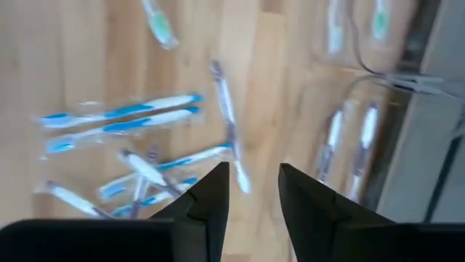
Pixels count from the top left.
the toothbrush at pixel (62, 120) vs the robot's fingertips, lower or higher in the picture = higher
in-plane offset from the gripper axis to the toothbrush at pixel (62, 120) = left 214 mm, down 30 mm
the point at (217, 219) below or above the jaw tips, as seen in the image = below
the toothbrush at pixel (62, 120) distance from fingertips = 276 mm
